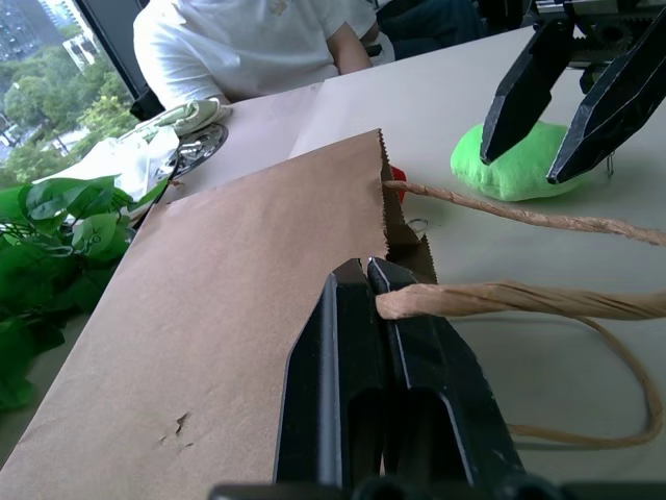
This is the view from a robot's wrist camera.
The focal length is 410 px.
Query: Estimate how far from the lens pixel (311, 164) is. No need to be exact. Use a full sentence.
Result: The range from the camera to pixel (311, 164) is 8 inches.
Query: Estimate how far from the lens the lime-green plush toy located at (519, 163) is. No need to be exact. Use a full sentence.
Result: The range from the camera to the lime-green plush toy located at (519, 163) is 11 inches.
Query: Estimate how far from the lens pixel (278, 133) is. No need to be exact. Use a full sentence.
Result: The range from the camera to pixel (278, 133) is 23 inches.
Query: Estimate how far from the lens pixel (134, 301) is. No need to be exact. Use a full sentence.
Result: The range from the camera to pixel (134, 301) is 8 inches.
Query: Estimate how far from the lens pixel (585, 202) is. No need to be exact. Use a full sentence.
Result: The range from the camera to pixel (585, 202) is 11 inches.
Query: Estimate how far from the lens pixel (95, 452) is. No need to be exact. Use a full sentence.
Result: The range from the camera to pixel (95, 452) is 6 inches.
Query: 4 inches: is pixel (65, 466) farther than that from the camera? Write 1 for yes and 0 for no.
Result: 1
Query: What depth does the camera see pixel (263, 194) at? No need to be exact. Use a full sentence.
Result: Pixel (263, 194) lies at roughly 8 inches from the camera.
